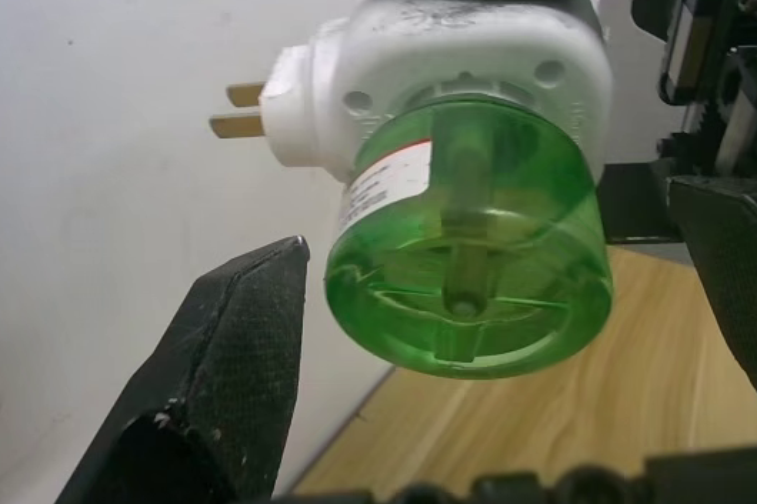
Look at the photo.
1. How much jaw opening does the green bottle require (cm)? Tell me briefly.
About 4.2 cm, judging by the image.
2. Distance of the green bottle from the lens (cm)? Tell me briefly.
That's 8.7 cm.
